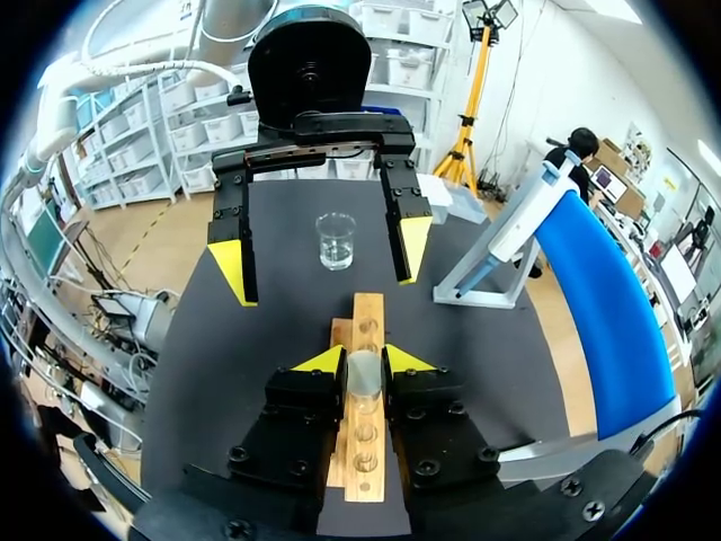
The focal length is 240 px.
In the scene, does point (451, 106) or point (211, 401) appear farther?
point (451, 106)

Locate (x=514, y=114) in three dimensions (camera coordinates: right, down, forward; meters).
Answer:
(1.503, -1.497, 1.698)

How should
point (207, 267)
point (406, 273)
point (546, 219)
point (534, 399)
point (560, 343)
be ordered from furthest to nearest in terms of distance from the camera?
point (560, 343) > point (207, 267) > point (534, 399) > point (546, 219) > point (406, 273)

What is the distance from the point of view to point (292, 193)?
0.597 m

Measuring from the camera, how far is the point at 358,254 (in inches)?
17.99

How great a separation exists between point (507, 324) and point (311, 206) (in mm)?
496

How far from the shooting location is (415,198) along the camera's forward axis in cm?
13.3

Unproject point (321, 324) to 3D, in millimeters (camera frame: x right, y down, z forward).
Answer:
(-67, 93, 351)

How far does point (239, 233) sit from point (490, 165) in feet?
8.860

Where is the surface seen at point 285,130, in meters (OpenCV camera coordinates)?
(-0.052, -0.087, 0.132)

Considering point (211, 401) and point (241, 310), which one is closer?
point (211, 401)

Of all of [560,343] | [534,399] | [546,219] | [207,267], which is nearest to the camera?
[546,219]

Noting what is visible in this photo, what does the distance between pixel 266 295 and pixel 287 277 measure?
51 millimetres

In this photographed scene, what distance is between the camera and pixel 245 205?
0.125m

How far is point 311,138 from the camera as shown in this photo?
0.127 metres

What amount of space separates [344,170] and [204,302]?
165.9cm

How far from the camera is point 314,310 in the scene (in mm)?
366

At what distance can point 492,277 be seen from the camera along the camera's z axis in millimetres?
434

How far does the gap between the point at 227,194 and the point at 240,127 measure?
2.114 m

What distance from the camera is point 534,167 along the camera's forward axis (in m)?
1.838

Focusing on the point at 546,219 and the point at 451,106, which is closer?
the point at 546,219

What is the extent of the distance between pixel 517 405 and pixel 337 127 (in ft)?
1.348

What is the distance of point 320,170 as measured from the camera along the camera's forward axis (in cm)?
182.1
